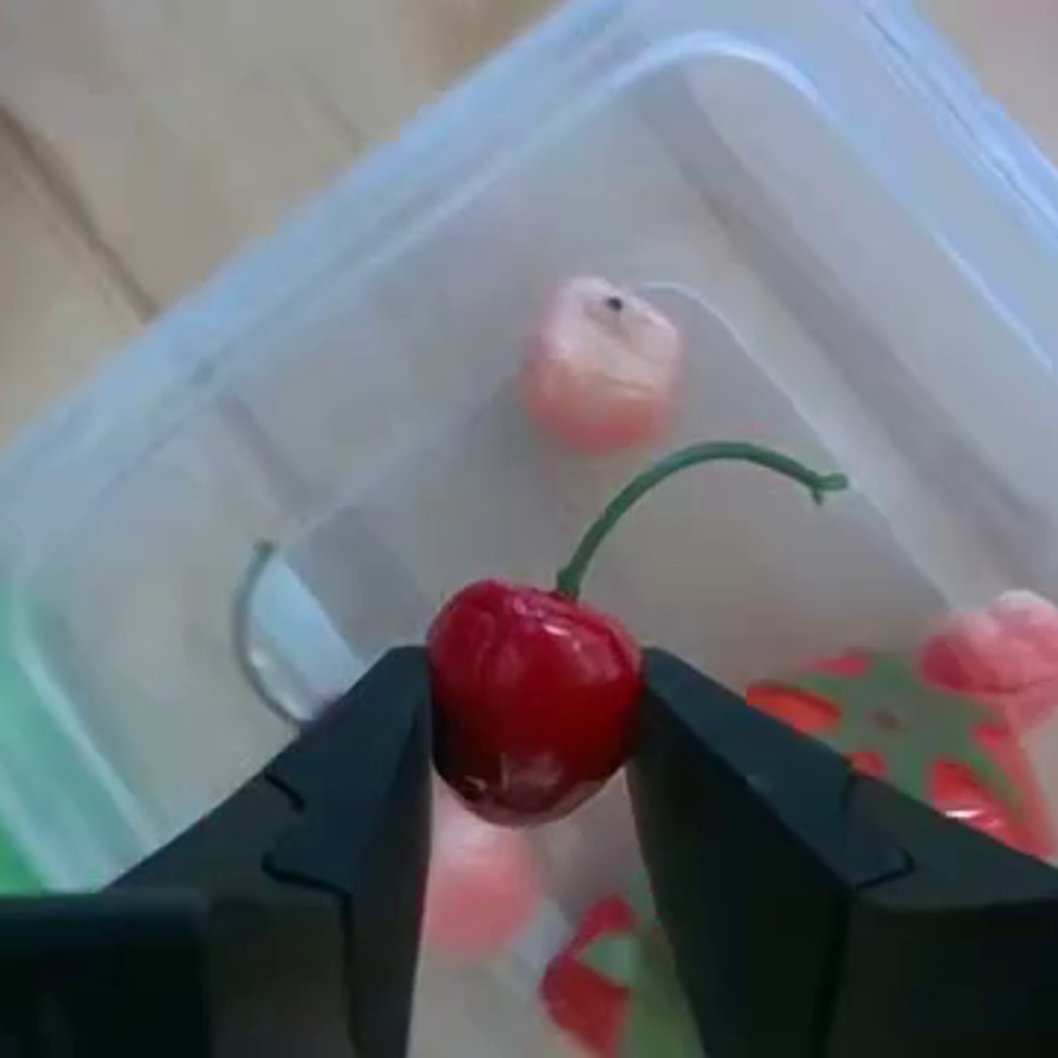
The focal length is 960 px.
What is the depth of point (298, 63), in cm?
20.8
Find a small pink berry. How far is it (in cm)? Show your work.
Location: (603, 339)
Edges: (568, 441), (640, 297)
Size in the image = √((640 - 568)² + (441 - 297)²) = 161 px
True size ≈ 3.2 cm
Distance = focal length × true size / size in the image = 960 × 3.2 / 161 = 19.1 cm
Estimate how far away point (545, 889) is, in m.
0.194
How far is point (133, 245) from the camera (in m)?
0.209
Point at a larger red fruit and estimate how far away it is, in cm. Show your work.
Location: (533, 656)
Edges: (533, 589), (533, 824)
Size in the image = 824 - 589 = 235 px
True size ≈ 2.4 cm
Distance = focal length × true size / size in the image = 960 × 2.4 / 235 = 9.8 cm
